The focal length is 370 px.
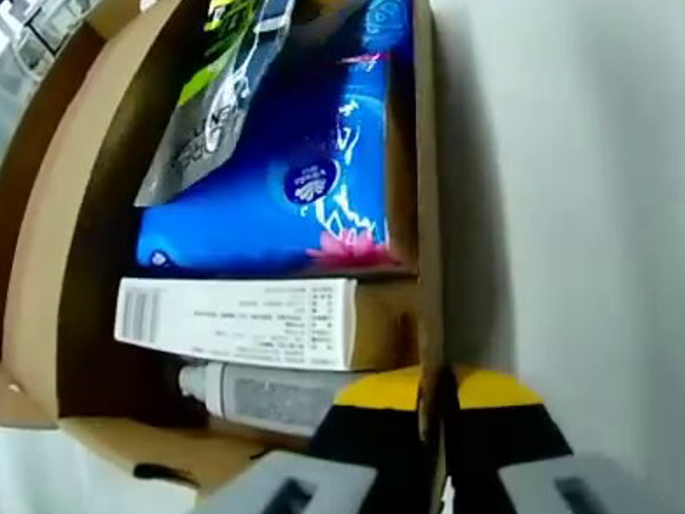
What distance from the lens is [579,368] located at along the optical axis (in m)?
0.134

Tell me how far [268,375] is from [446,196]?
0.392 ft

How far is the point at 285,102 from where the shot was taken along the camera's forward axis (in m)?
0.155

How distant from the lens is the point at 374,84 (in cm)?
14.2

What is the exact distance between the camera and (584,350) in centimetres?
13.5

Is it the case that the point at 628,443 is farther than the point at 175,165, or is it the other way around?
the point at 175,165

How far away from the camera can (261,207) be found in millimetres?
144

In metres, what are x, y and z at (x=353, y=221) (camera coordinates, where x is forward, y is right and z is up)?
(0.130, 0.004, 0.012)

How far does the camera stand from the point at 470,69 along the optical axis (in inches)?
7.81

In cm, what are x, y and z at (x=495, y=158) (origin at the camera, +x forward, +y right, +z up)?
(17.6, 7.9, 5.1)

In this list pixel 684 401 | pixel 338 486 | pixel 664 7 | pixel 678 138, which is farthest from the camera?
pixel 664 7

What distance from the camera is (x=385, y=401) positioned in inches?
3.47

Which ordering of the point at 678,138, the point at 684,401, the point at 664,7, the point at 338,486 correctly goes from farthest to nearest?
the point at 664,7 → the point at 678,138 → the point at 684,401 → the point at 338,486

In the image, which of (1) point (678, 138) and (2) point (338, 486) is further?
(1) point (678, 138)

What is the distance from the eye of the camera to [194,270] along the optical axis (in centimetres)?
15.8

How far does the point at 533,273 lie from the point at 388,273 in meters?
0.069

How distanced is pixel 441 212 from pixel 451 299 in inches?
1.75

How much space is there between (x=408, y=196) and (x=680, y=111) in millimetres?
188

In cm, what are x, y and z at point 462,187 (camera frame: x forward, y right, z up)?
(17.7, 6.0, 3.5)

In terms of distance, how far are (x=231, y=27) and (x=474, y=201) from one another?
0.178 metres

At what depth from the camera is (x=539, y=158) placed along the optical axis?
0.168 meters

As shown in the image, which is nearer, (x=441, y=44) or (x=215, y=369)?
(x=215, y=369)
